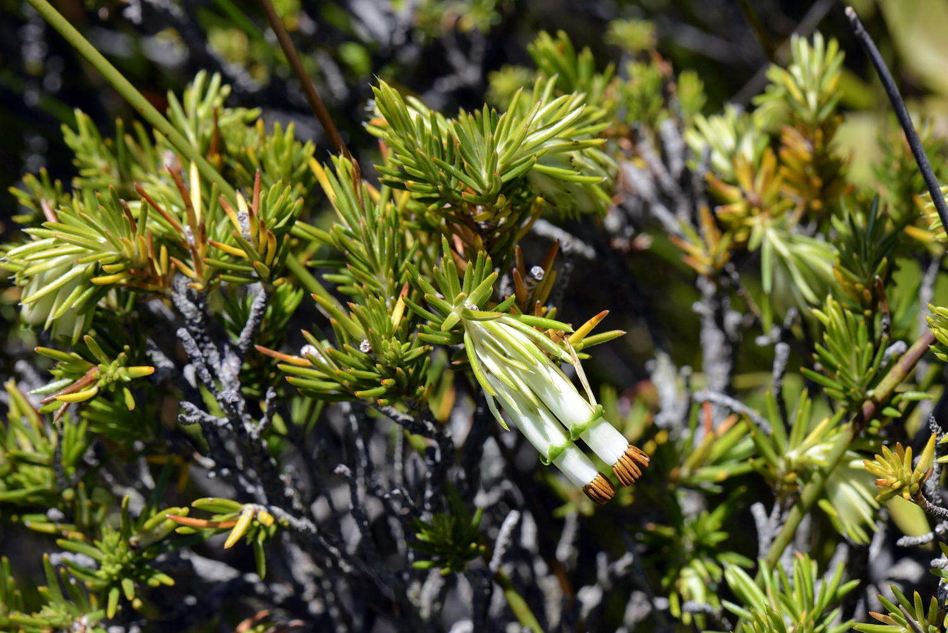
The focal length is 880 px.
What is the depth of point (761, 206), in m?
0.146
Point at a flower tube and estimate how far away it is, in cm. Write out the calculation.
Position in the image: (574, 406)
Opposite edges: (497, 321), (637, 477)
Size in the image = sqrt((637 - 497)^2 + (477 - 321)^2) = 210 px
Real size: about 2.5 cm
Distance from the camera = focal length * real size / size in the image = 880 * 2.5 / 210 = 10.5 cm
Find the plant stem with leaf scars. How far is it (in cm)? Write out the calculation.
Position in the image: (845, 444)
Opposite edges: (758, 573), (928, 331)
Size in the image = sqrt((928 - 758)^2 + (573 - 331)^2) = 296 px
Real size: about 4.1 cm
Distance from the camera = focal length * real size / size in the image = 880 * 4.1 / 296 = 12.2 cm
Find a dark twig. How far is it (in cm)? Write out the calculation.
Position in the image: (734, 407)
Opposite edges: (696, 392), (770, 425)
Size in the image = sqrt((770 - 696)^2 + (425 - 392)^2) = 81 px
Real size: about 1.2 cm
Distance from the camera = focal length * real size / size in the image = 880 * 1.2 / 81 = 13.0 cm
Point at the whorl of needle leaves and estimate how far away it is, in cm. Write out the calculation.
Position in the image: (497, 160)
Opposite edges: (370, 130), (614, 168)
Size in the image = sqrt((614 - 370)^2 + (168 - 130)^2) = 247 px
Real size: about 3.1 cm
Distance from the camera = focal length * real size / size in the image = 880 * 3.1 / 247 = 11.0 cm
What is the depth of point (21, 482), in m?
0.134
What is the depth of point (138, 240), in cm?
11.2
